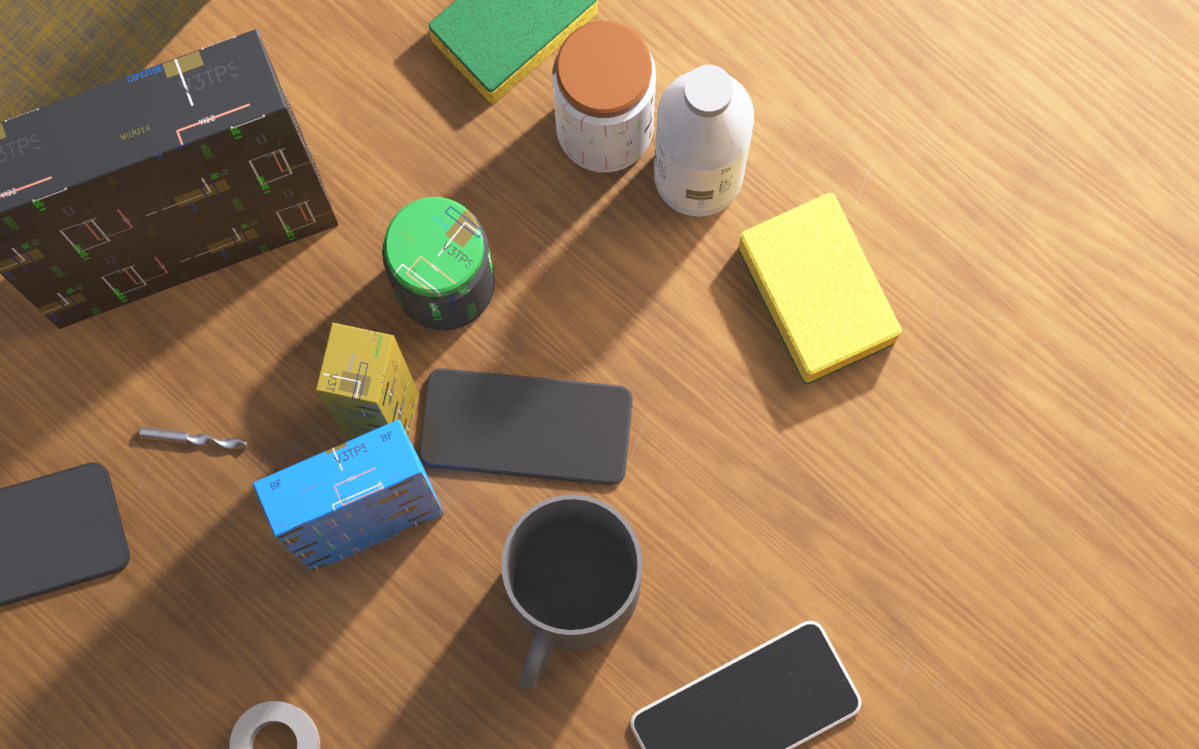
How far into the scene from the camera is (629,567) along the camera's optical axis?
64.66 inches

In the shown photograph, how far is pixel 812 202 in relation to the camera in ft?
5.427

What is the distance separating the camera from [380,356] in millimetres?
1476

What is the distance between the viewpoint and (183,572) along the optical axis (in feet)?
5.407

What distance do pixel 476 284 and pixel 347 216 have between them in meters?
0.148

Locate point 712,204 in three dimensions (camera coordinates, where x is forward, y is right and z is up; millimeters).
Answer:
(1665, 77, 116)

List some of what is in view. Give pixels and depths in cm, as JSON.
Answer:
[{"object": "sponge", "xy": [819, 288], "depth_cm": 164.3}, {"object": "phone", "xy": [525, 426], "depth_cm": 165.7}]

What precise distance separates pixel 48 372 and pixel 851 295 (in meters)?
0.552

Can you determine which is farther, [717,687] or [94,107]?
[717,687]

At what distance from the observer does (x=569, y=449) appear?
5.426 ft

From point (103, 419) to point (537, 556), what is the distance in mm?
312

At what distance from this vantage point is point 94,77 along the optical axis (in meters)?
2.599

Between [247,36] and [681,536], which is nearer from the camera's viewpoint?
[247,36]

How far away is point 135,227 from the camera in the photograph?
1.531m

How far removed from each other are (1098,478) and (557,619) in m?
0.379

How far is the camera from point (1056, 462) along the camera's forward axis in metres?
1.658

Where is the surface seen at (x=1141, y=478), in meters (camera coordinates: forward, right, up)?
(1.656, 0.368, -0.071)
